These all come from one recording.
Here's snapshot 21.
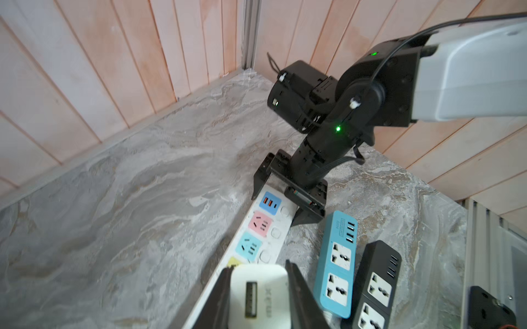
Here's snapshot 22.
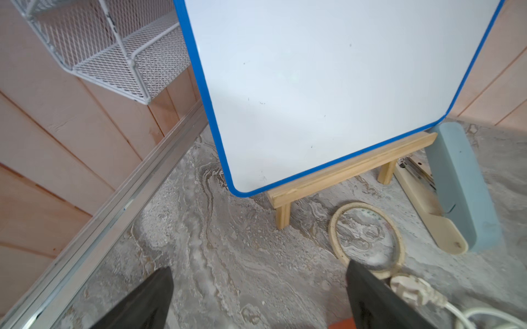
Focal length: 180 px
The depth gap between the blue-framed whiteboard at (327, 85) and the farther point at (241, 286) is 6.1 centimetres.
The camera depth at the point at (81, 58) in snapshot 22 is 22.5 centimetres.
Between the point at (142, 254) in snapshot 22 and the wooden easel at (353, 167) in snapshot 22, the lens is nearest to the wooden easel at (353, 167) in snapshot 22.
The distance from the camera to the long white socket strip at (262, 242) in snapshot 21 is 30.7 centimetres.
